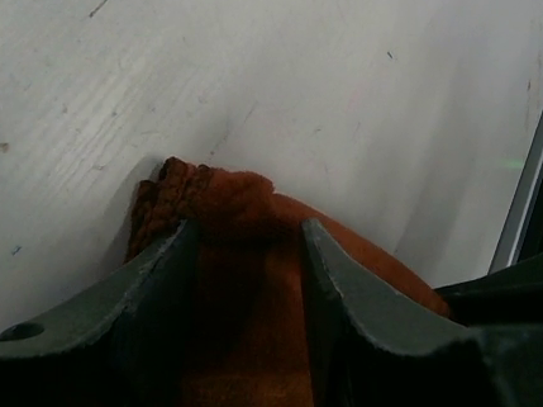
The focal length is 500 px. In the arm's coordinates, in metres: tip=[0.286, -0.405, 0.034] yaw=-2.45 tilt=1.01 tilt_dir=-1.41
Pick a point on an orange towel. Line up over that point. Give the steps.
Orange towel: at (247, 378)
Spot straight below the gripper: (223, 218)
Gap right in the image ≈ 0.011 m
Gap up in the image ≈ -0.056 m
Image right, in the arm's axes = (cos(yaw), sin(yaw)) = (cos(-2.45), sin(-2.45)) = (-0.770, -0.638)
Image up, in the arm's axes = (-sin(yaw), cos(yaw)) = (0.638, -0.770)
Move = gap right * image right + gap up * image up = 0.011 * (-0.770, -0.638) + (-0.056) * (0.638, -0.770) = (-0.044, 0.036) m
Target = tip + move = (0.286, -0.405) + (-0.044, 0.036) = (0.242, -0.369) m
Distance to move = sqrt((-0.044)^2 + 0.036^2) = 0.057 m
Already lined up (within 0.02 m)? 0.057 >= 0.02, so no
